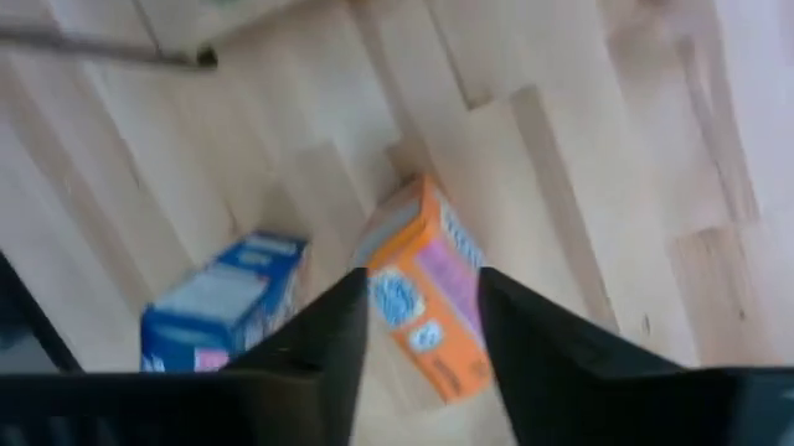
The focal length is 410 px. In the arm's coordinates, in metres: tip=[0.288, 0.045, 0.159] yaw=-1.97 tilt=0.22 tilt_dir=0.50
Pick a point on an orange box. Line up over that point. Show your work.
Orange box: pixel (433, 325)
Spot straight below the gripper: (442, 247)
Error right in the image ≈ -0.002 m
Error up in the image ≈ -0.030 m
Image right, in the arm's axes = (cos(yaw), sin(yaw)) = (cos(-1.97), sin(-1.97)) = (-0.389, -0.921)
Image up, in the arm's axes = (-sin(yaw), cos(yaw)) = (0.921, -0.389)
Move = error right * image right + error up * image up = -0.002 * (-0.389, -0.921) + (-0.030) * (0.921, -0.389) = (-0.027, 0.014) m
New position = tip + move = (0.288, 0.045) + (-0.027, 0.014) = (0.261, 0.059) m
Distance to move = sqrt((-0.027)^2 + 0.014^2) = 0.030 m
Already lined up (within 0.02 m)? 0.030 >= 0.02, so no
